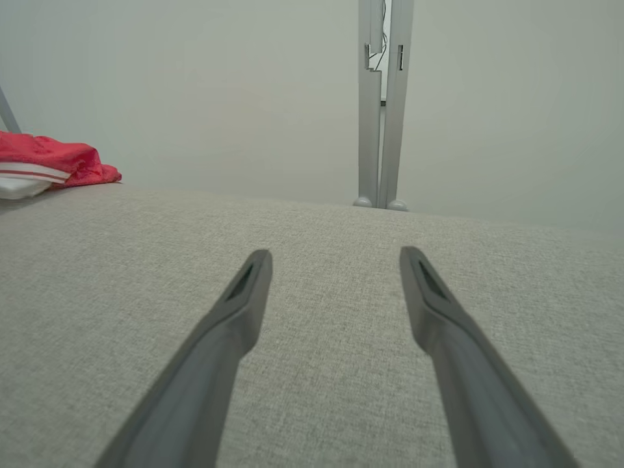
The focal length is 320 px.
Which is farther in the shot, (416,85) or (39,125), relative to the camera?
(39,125)

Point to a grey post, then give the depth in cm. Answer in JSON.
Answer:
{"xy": [381, 104], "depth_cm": 54.0}

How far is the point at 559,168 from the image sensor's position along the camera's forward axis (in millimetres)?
486

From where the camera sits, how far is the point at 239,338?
0.265 feet

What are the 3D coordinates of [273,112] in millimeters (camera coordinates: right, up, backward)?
(-72, 229, -607)

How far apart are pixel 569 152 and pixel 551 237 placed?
31.4 cm

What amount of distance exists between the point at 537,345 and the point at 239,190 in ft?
2.136

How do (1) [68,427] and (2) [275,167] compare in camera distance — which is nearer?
(1) [68,427]

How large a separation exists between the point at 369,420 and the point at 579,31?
0.551 m

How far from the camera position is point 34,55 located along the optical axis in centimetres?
73.6

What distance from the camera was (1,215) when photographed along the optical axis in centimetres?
35.4

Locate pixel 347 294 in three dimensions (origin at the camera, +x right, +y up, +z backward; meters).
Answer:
(0.023, -0.039, -0.203)

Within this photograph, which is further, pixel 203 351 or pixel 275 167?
pixel 275 167

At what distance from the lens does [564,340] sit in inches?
6.47

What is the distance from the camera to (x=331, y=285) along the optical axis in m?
0.212

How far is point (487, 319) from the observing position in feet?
0.590

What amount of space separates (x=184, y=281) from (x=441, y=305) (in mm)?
189

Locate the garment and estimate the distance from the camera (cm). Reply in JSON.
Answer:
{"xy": [19, 162], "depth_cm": 37.9}

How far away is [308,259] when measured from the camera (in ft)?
0.784
